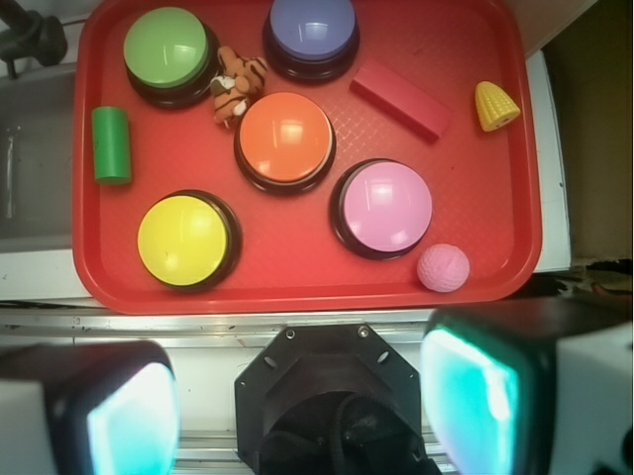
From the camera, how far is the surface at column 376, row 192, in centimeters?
I'd say 26.8 centimeters.
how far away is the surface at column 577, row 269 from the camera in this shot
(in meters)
Depth: 0.302 meters.
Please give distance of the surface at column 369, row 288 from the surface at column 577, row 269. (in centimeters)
That's roughly 21.0 centimeters.
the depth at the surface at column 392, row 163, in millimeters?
Around 271 millimeters.
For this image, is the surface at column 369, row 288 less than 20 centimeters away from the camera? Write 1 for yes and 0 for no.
0
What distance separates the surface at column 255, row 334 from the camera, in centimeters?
The surface at column 255, row 334 sits about 30.2 centimeters away.
